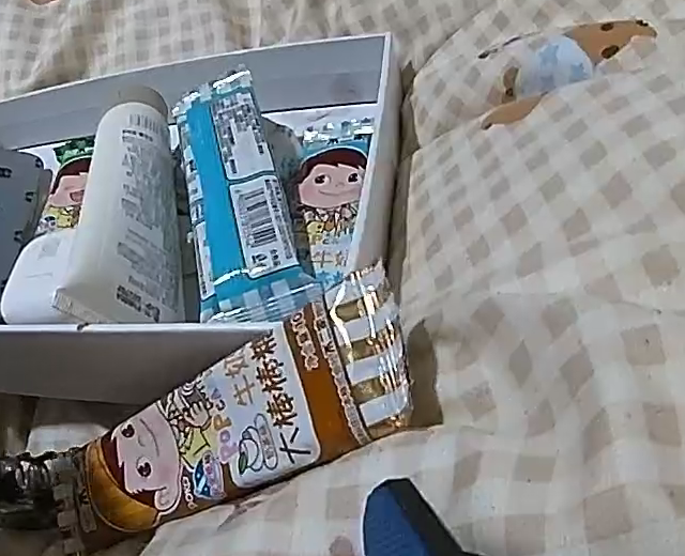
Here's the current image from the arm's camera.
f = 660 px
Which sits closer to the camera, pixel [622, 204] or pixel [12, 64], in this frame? pixel [622, 204]
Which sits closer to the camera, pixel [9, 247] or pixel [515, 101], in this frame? pixel [515, 101]
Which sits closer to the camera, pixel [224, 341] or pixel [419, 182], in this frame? pixel [224, 341]
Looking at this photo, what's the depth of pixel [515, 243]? 16.6 cm
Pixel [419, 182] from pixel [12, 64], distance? 29.3 cm
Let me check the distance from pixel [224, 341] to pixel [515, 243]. 8.4 cm
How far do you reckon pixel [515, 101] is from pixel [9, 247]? 23.2 cm
